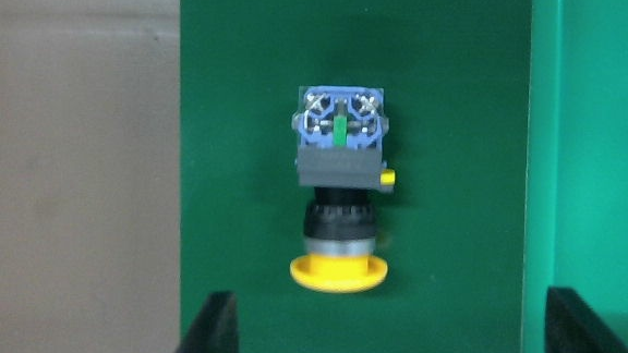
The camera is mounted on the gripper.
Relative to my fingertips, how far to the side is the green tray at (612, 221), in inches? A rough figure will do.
5 to the right

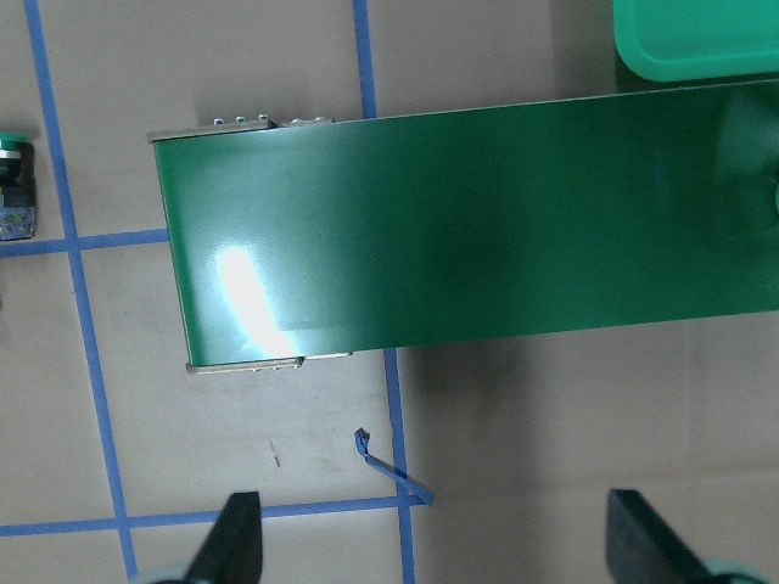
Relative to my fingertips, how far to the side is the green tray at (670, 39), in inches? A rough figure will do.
8 to the right

